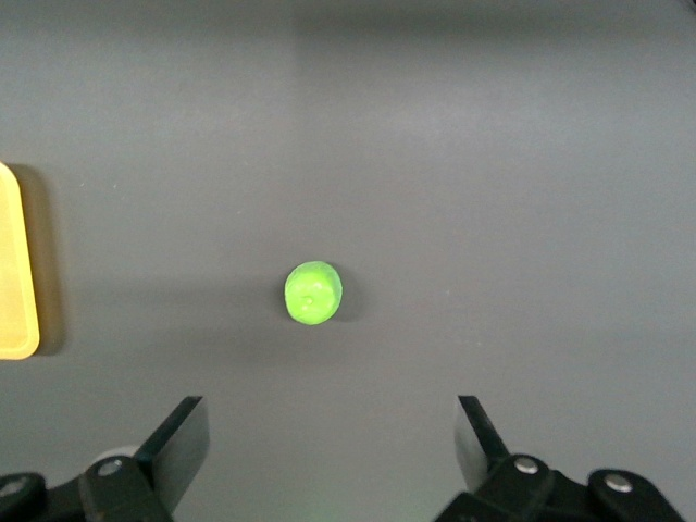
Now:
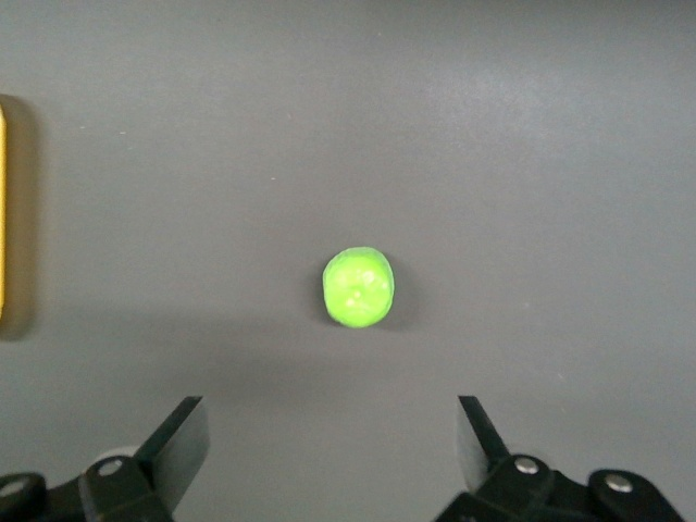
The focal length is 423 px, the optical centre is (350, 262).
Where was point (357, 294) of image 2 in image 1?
[309, 301]
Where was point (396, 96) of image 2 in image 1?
[328, 139]
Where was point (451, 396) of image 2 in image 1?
[396, 367]
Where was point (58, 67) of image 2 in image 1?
[56, 138]
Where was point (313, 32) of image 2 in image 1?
[257, 92]
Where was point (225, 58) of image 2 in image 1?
[189, 119]
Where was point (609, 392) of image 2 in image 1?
[517, 353]
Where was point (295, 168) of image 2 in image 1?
[254, 202]
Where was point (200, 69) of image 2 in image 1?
[170, 130]
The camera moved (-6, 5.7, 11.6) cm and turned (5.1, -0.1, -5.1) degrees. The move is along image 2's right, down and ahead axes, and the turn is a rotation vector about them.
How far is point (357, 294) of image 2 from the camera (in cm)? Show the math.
Match in image 1: (309, 301)
Lens distortion: small
With the camera's turn undone = (309, 301) rotated by (-5.1, 0.1, 5.1) degrees = (304, 335)
Shift in x = 304 - 357 = -53 px
Pixels from centre = 304 - 350 = -46 px
Depth = (focal length × move right - pixels from centre × move ahead) / shift = (423 × (-6) - (-46) × 11.6) / (-53) = (-2538 - (-533.6)) / (-53) = -2004.4 / (-53) = 37.8 cm
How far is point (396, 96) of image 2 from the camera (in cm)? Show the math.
Match in image 1: (328, 139)
Lens distortion: small
With the camera's turn undone = (328, 139) rotated by (-5.1, 0.1, 5.1) degrees = (338, 177)
Shift in y = 177 - 96 = 81 px
Pixels from centre = 177 - 262 = -85 px
Depth = (focal length × move down - pixels from centre × move ahead) / shift = (423 × 5.7 - (-85) × 11.6) / 81 = (2411.1 - (-986)) / 81 = 3397.1 / 81 = 41.9 cm
